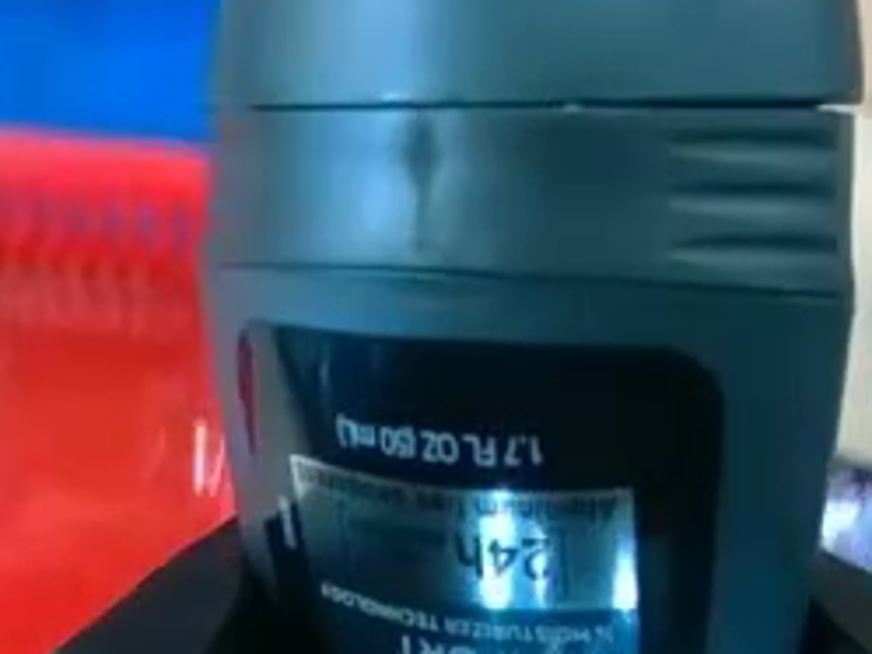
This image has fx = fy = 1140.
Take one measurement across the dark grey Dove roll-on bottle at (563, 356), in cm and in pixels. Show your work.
Physical span: about 4.1 cm
Edge pixels: (222, 356), (845, 356)
Span in pixels = 845 - 222 = 623 px
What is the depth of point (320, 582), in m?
0.079
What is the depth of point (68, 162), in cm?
20.9
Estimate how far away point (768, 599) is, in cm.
7.6
